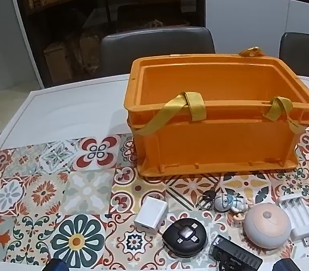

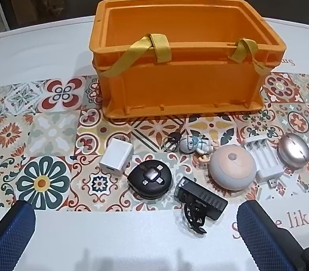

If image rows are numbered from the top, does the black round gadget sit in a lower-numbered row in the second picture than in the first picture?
yes
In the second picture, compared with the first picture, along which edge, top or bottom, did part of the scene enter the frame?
bottom
